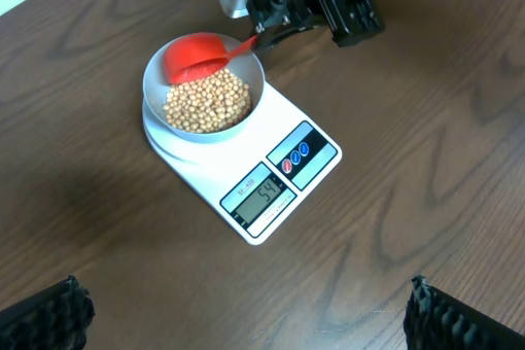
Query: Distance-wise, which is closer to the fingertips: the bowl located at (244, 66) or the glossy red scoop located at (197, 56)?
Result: the glossy red scoop
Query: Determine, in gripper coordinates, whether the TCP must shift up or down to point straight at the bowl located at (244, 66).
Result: up
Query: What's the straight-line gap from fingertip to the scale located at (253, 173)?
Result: ~27.5 cm
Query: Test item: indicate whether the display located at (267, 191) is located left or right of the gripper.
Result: right
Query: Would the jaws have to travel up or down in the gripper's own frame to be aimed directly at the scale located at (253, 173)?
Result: down
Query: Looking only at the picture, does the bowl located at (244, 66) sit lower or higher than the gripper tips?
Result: higher
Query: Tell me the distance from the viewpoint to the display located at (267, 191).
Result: ~36.4 cm
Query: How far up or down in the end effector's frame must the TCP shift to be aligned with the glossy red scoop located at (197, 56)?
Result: 4.5 cm up
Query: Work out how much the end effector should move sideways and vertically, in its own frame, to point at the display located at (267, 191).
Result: 1.8 cm right and 9.5 cm down
